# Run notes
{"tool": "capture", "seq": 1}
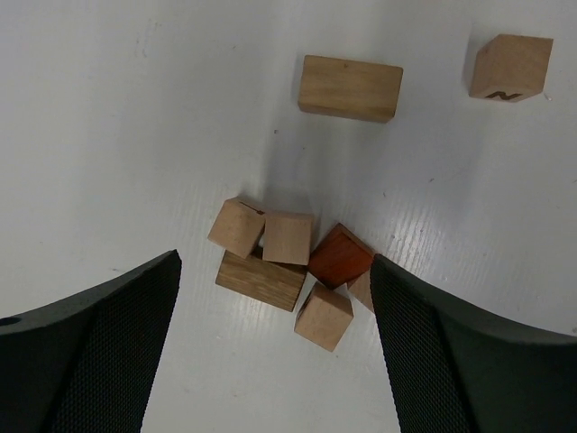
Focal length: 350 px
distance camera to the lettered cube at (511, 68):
19.9 cm
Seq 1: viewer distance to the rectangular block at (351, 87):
20.9 cm
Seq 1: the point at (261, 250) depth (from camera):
25.3 cm
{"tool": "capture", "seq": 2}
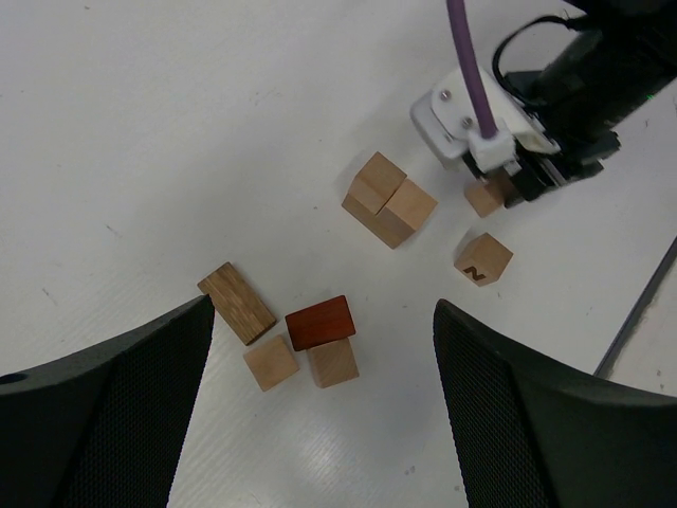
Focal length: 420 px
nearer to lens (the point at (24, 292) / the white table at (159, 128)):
The point at (24, 292)
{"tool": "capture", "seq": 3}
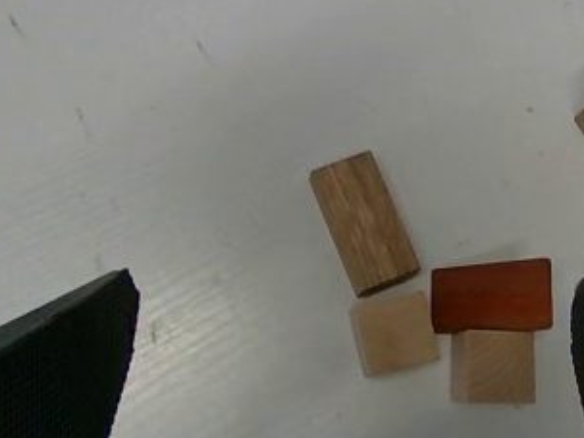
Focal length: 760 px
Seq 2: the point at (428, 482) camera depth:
31.9 cm
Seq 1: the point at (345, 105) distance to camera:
21.2 cm
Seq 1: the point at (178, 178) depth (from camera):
25.8 cm
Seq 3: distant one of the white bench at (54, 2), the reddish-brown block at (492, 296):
The white bench
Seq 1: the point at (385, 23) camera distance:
22.9 cm
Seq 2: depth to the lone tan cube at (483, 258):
33.9 cm
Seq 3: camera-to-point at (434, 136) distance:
35.8 cm
